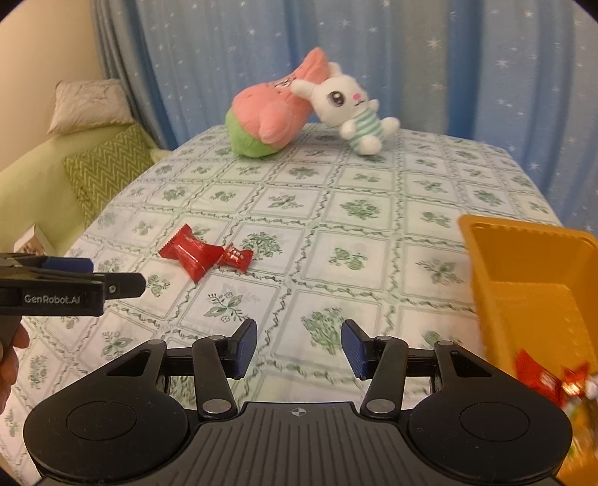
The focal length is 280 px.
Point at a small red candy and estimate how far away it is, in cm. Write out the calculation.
Pixel: (237, 258)
Opposite edges: (222, 253), (250, 262)
Apparent span = √((250 - 222)² + (262 - 253)²) = 29 px
Real span ≈ 3.2 cm
Distance from the camera = focal length × real span / apparent span = 280 × 3.2 / 29 = 30.9 cm
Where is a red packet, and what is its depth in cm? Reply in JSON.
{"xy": [196, 255], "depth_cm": 29.3}
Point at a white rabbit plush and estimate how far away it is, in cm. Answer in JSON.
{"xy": [339, 100], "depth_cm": 41.1}
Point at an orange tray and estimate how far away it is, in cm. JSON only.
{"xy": [534, 276], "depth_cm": 23.2}
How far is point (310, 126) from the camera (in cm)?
62.8
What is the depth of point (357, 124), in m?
0.437
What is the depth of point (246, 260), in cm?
29.9
